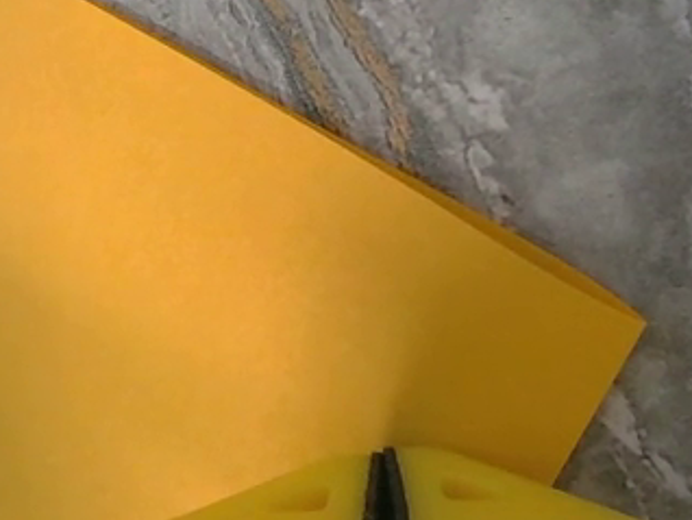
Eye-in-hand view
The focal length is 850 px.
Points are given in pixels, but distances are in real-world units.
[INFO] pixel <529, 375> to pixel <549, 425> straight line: 0.005 m.
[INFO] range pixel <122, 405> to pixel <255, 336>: 0.022 m.
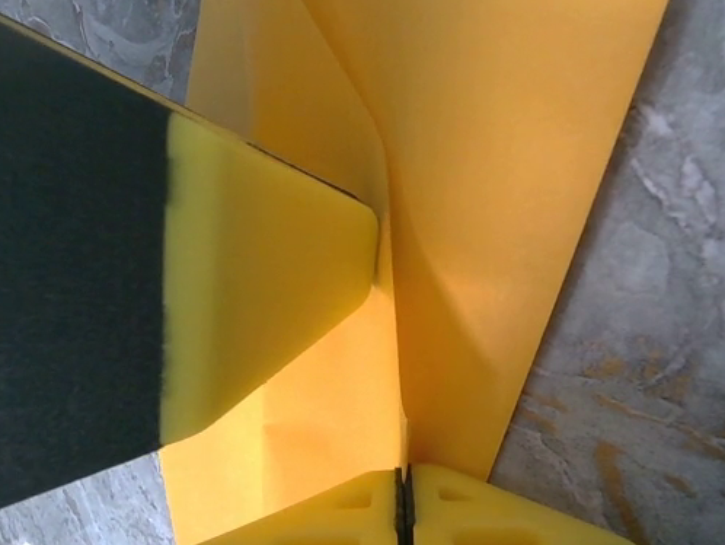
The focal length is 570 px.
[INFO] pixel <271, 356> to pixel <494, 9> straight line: 0.055 m.
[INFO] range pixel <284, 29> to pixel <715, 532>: 0.103 m.
